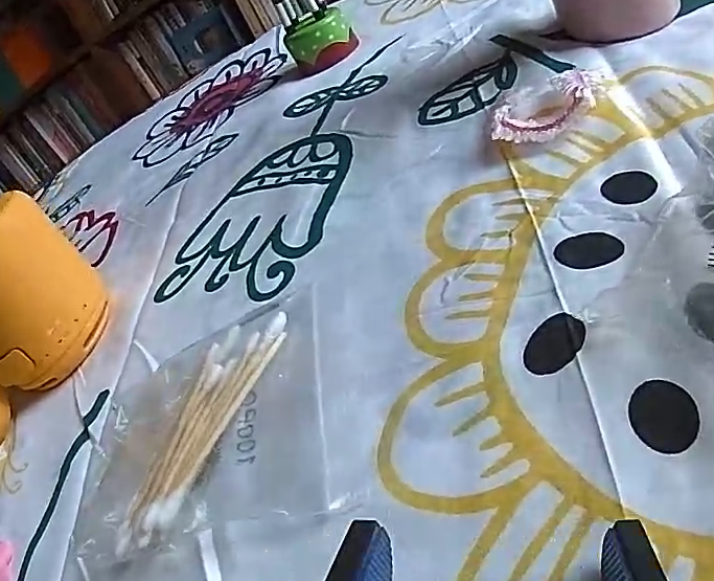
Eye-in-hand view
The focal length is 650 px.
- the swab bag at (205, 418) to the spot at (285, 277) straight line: 2.6 inches
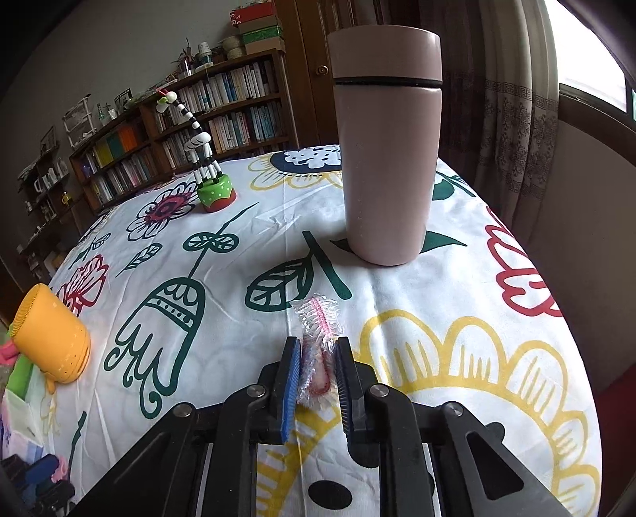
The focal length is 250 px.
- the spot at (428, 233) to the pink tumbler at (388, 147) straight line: 4.1 inches
